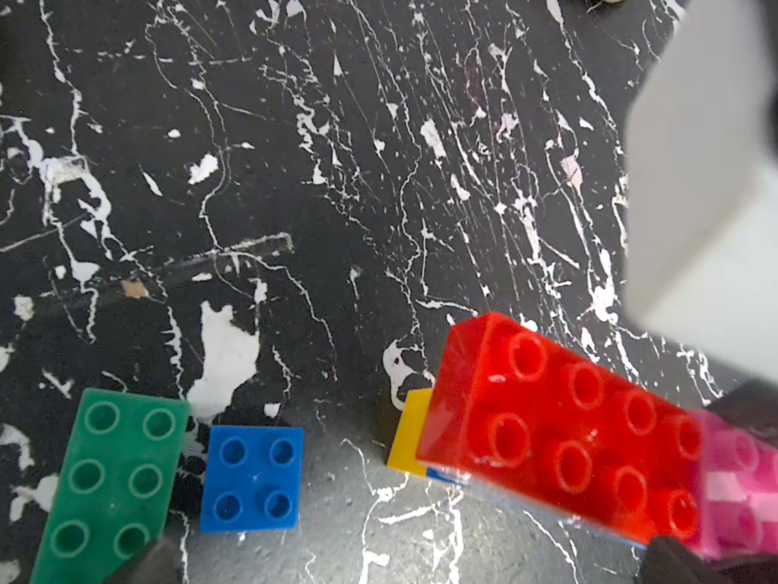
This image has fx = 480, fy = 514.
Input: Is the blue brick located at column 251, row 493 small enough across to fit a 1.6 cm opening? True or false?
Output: false
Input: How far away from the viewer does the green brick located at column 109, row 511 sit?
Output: 14.3 cm
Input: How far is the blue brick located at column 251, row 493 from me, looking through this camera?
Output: 16.0 cm
